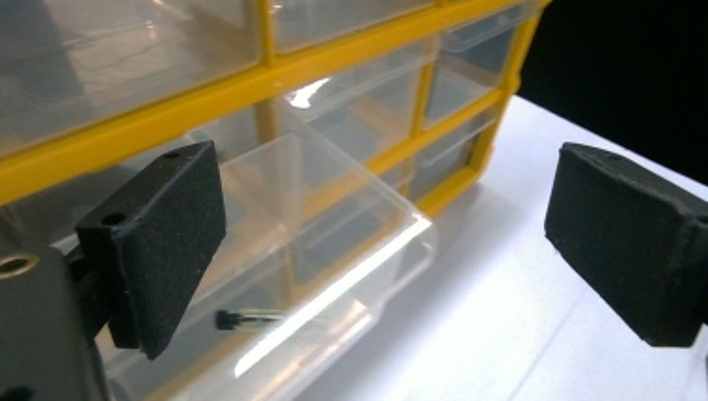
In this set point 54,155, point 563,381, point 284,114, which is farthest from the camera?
point 563,381

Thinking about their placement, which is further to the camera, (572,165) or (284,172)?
(284,172)

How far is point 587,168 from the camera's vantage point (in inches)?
3.46

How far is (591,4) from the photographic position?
2.729 feet

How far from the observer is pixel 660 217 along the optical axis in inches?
2.83

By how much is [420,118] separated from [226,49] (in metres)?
0.164

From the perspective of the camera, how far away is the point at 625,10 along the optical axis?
0.792 metres

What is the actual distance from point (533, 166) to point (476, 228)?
140 mm

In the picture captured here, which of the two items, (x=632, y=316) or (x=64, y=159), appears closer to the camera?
(x=632, y=316)

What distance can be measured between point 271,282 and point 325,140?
14.5 centimetres

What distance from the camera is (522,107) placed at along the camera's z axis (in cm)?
57.9

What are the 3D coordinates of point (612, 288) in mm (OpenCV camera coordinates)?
(54, 18, 83)

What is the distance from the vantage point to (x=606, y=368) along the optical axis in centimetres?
31.5

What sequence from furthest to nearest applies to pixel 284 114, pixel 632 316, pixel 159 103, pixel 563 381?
pixel 563 381, pixel 284 114, pixel 159 103, pixel 632 316

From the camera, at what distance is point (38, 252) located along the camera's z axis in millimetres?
67

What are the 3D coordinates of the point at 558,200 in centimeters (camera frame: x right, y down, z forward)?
(5.0, 0.0, 9.7)

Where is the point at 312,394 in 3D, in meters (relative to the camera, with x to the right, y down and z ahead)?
(-0.030, 0.137, 0.286)

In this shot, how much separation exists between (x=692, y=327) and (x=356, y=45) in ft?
0.572

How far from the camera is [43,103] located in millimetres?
130

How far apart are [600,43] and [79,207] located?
996 millimetres

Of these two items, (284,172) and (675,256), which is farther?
(284,172)

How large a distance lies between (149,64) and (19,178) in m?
0.056

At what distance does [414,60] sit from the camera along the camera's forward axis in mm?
235
